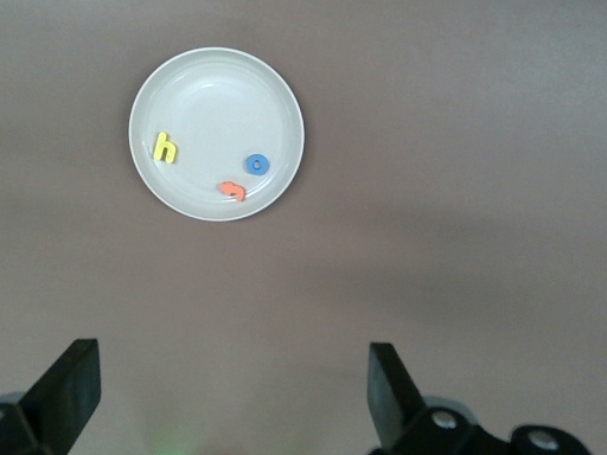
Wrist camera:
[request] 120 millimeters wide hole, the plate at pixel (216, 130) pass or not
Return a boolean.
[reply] False
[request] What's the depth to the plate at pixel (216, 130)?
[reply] 53.9 centimeters
